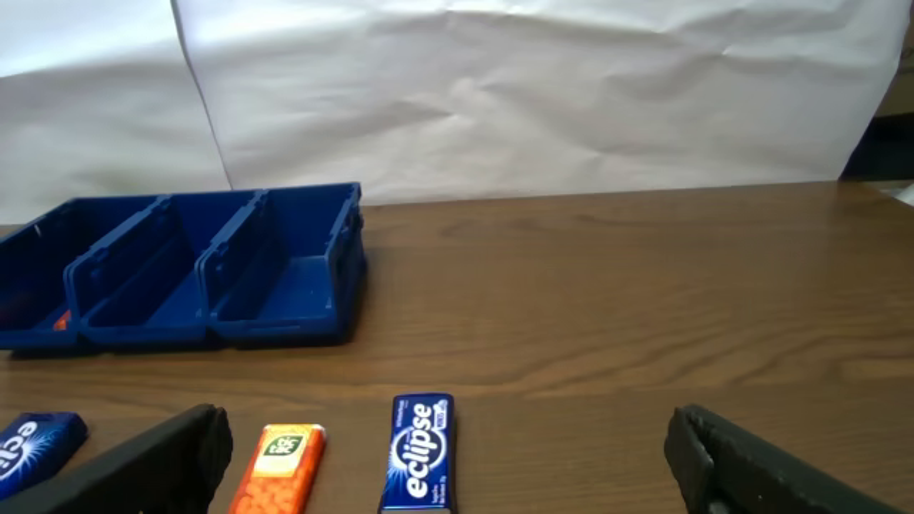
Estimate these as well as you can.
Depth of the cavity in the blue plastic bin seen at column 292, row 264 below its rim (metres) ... 0.078 m
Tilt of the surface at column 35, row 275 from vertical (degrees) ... 5°
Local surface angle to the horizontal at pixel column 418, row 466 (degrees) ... 4°
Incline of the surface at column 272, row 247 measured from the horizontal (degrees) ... 86°
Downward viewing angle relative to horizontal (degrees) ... 30°
